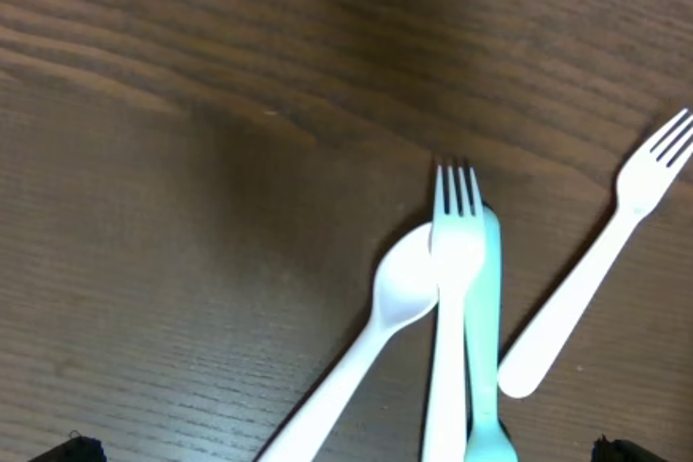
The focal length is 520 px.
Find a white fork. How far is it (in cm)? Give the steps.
Position in the image: (653, 164)
Edges: (504, 390), (689, 113)
Span in the image = √((689 - 504)² + (390 - 113)²) = 333 px
True span ≈ 16.8 cm
Depth = focal length × true span / span in the image = 520 × 16.8 / 333 = 26.2 cm
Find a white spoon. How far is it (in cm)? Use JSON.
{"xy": [407, 281], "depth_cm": 23.8}
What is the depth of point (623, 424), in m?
0.260
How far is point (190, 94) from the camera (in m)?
0.234
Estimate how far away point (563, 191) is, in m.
0.254
